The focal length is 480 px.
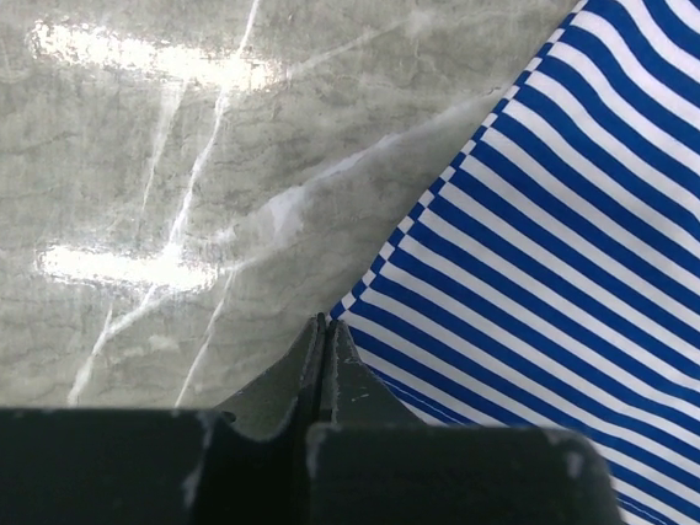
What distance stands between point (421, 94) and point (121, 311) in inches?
4.36

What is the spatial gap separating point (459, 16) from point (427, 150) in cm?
3.8

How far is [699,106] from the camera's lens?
142 millimetres

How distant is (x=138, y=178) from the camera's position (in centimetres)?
13.7

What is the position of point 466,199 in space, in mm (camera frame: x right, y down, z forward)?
(35, -19, 146)

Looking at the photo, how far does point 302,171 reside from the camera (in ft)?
0.465

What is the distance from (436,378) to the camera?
158 millimetres

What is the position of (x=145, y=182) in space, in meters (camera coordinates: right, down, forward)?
(-0.058, -0.023, 0.137)

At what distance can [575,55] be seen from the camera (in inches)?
5.45

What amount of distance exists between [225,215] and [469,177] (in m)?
0.073

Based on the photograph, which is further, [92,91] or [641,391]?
[641,391]

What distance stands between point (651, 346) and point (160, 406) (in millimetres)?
165

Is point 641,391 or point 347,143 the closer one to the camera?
point 347,143

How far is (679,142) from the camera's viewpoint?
0.144m

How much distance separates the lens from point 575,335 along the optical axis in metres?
0.157

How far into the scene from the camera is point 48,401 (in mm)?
150

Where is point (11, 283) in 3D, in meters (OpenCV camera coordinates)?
(-0.099, 0.006, 0.139)

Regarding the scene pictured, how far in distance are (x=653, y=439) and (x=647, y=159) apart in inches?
4.01

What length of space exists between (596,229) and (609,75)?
1.77 inches

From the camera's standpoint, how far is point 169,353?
0.494 ft
